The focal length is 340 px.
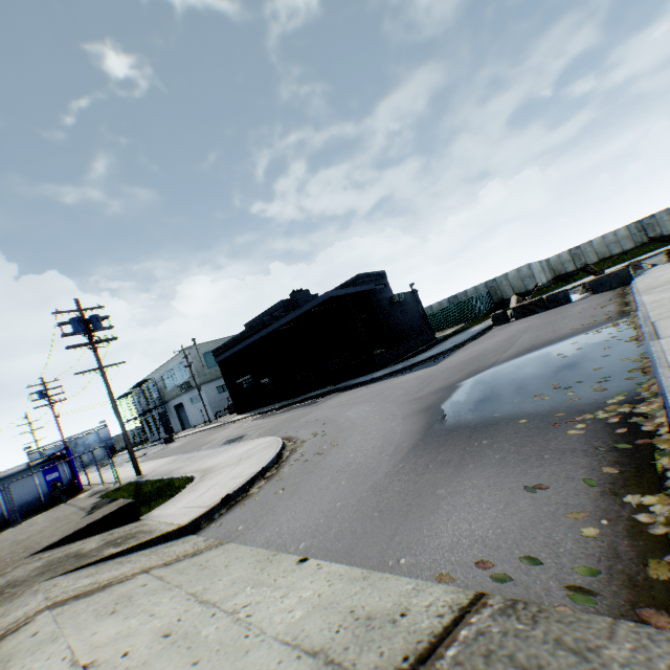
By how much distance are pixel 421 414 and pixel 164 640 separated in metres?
6.87

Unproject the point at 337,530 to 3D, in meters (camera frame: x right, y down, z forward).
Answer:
(0.04, 2.68, 4.60)

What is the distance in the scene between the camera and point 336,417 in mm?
12875

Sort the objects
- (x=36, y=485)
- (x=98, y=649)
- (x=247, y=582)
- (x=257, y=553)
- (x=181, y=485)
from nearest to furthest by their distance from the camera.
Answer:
1. (x=98, y=649)
2. (x=247, y=582)
3. (x=257, y=553)
4. (x=181, y=485)
5. (x=36, y=485)

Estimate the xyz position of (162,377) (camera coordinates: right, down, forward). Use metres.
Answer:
(-25.59, 6.30, 49.78)

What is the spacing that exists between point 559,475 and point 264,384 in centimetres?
2807

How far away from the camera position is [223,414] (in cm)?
4331

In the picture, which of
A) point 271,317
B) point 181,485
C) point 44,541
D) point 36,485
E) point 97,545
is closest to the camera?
point 97,545

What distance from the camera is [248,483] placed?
8203 millimetres

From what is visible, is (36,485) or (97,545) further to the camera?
(36,485)

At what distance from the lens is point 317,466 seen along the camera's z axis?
7.76m

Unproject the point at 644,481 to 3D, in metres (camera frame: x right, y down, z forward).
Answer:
(2.99, 1.41, 3.24)

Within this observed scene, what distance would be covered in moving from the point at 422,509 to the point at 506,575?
1533 millimetres

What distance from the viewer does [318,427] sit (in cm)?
1223

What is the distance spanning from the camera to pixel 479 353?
46.6 feet

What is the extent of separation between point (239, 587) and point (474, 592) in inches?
97.1

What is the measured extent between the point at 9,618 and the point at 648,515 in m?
7.19

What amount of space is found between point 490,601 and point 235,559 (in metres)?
3.48

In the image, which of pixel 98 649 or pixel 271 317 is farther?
pixel 271 317

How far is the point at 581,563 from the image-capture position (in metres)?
2.63

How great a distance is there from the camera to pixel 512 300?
32219mm

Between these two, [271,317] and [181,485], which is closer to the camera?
[181,485]

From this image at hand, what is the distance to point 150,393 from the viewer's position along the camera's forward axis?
54312 millimetres
